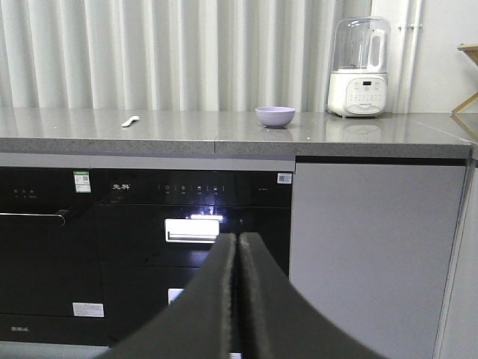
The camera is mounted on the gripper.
How much length does the appliance at (359, 76) have? Report lengths in meters. A rough figure will do.
0.4 m.
0.3 m wide hole, the appliance at (359, 76) pass or not
Reply YES or NO.
YES.
Is the bowl at (271, 116) nearer to the camera than the appliance at (359, 76), or the other way round?
The bowl.
